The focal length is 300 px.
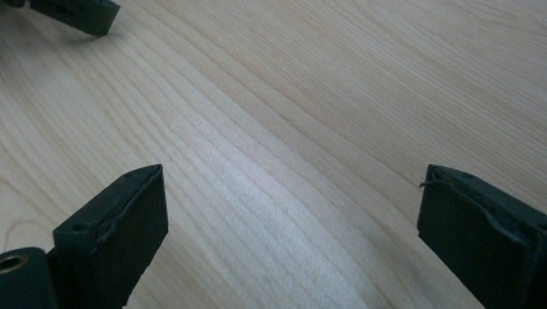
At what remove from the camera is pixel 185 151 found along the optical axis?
0.14 meters

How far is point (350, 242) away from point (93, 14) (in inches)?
7.49

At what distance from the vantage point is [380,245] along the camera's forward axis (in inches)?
4.62

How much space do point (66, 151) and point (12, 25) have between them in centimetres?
12.4

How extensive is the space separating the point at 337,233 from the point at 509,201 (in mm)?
63

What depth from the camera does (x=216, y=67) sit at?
0.570ft

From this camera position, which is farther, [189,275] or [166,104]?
[166,104]

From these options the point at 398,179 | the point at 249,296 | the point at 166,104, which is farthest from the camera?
the point at 166,104

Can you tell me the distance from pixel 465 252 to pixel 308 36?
152mm

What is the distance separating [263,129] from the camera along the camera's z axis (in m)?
0.15

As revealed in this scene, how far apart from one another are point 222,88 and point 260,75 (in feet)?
0.07

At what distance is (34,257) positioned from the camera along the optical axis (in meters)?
0.06

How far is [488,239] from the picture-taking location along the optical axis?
66 mm

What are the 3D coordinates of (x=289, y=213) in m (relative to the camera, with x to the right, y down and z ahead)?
(0.007, 0.025, 0.125)

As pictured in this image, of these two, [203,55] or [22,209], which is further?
[203,55]

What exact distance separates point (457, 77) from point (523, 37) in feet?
0.19

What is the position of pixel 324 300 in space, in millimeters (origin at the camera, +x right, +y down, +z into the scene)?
(19, 53, 108)

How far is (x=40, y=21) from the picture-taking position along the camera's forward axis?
0.653ft

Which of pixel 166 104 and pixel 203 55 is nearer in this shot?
pixel 166 104

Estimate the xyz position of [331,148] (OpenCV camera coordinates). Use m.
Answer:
(0.027, -0.003, 0.142)

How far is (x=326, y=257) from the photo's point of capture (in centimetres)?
11.6

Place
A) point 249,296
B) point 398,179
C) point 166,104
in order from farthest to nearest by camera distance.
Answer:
point 166,104 → point 398,179 → point 249,296

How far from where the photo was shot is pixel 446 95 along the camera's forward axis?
0.519 ft
